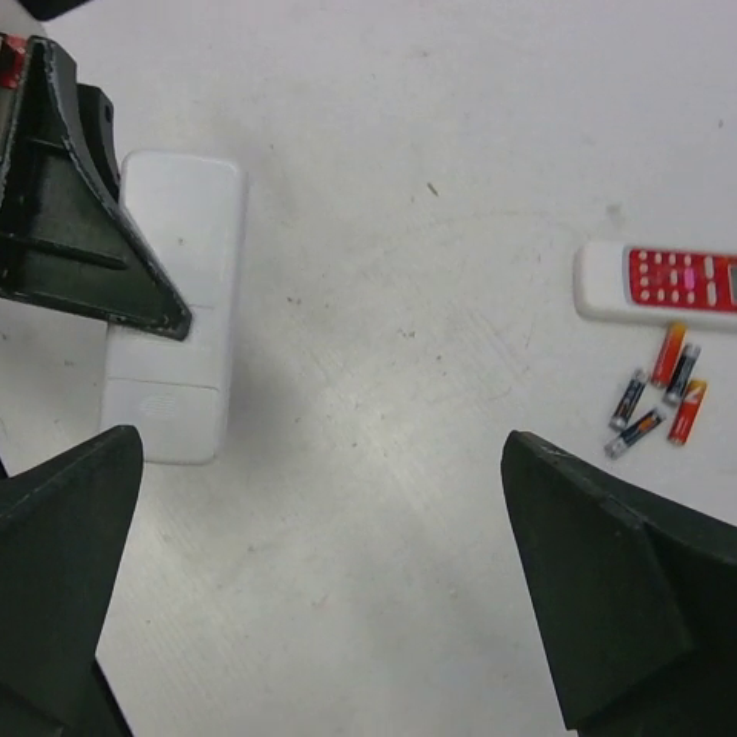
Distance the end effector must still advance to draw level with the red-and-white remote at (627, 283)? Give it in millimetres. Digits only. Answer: 211
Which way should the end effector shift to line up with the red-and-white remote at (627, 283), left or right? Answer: right
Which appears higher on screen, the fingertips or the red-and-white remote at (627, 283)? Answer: the red-and-white remote at (627, 283)
